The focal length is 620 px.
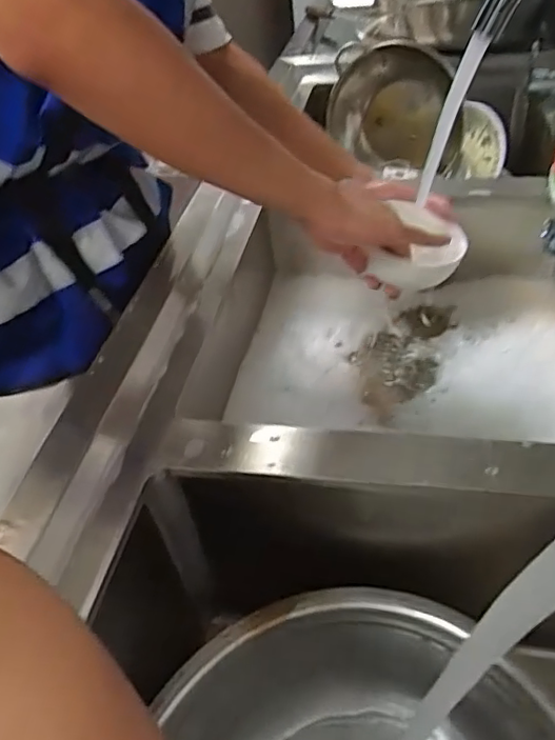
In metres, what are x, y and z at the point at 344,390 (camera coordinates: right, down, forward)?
(0.080, 0.023, 0.730)

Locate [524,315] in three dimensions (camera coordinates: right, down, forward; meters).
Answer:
(0.318, -0.070, 0.770)

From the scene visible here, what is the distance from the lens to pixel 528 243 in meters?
0.783

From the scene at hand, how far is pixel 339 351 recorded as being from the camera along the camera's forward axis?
0.789 metres

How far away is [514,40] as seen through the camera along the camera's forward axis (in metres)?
1.045

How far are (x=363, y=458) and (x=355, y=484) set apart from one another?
0.025 metres

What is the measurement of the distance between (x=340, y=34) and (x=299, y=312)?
32.92 inches

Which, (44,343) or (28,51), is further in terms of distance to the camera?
(44,343)

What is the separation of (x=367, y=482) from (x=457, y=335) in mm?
375

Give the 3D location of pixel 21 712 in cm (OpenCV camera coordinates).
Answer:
(-10.1, 13.6, 26.5)

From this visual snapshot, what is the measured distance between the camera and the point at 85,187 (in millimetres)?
653

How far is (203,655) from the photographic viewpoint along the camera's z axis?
52.9 cm

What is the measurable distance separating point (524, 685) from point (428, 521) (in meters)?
0.136

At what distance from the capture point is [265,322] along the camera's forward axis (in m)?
0.838

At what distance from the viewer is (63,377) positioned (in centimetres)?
66.0

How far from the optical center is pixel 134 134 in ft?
1.355

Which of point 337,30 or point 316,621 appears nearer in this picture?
point 316,621

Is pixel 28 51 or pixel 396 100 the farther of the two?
pixel 396 100

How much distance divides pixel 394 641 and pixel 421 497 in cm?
14.8

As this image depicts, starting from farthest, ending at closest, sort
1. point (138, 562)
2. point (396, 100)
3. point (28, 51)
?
point (396, 100), point (138, 562), point (28, 51)

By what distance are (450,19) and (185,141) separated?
85.6 centimetres

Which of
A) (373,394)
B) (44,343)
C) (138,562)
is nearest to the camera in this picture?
(138,562)

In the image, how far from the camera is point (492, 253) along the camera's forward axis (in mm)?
813
